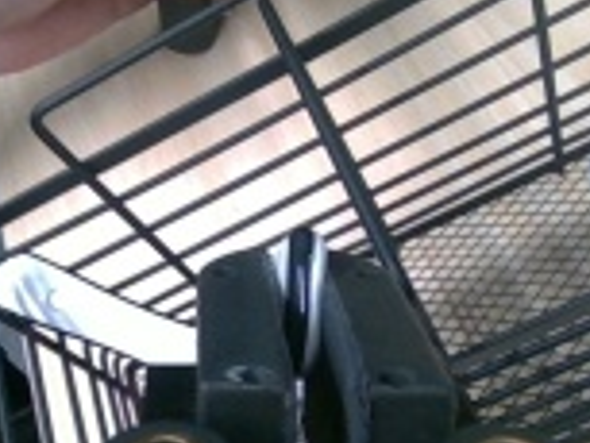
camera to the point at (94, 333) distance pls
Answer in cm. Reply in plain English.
The picture puts the point at (94, 333) at a depth of 21.7 centimeters.
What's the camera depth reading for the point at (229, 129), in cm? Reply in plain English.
The depth of the point at (229, 129) is 34.9 centimeters.
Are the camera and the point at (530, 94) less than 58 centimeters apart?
Yes
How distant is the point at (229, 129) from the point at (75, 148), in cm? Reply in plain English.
The estimated distance from the point at (229, 129) to the point at (75, 148) is 7.6 centimeters.
